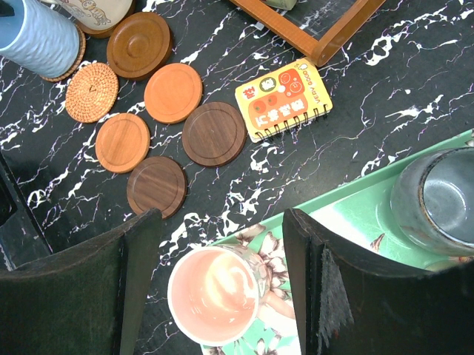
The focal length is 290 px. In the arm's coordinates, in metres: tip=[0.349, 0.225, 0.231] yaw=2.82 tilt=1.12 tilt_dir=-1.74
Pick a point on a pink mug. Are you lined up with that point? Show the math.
Pink mug: pixel (219, 291)
Spot straight below the gripper: (276, 231)
Gap right in the image ≈ -0.070 m
Gap up in the image ≈ -0.071 m
Image right, in the arm's axes = (cos(yaw), sin(yaw)) = (cos(2.82), sin(2.82)) = (-0.949, 0.316)
Image up, in the arm's axes = (-sin(yaw), cos(yaw)) = (-0.316, -0.949)
Move = gap right × image right + gap up × image up = -0.070 × (-0.949, 0.316) + (-0.071) × (-0.316, -0.949) = (0.089, 0.045) m
Goal = tip + move = (0.349, 0.225) + (0.089, 0.045) = (0.438, 0.270) m
Length of the move = √(0.089² + 0.045²) = 0.100 m
Lined up (within 0.02 m)? 0.100 ≥ 0.02, so no
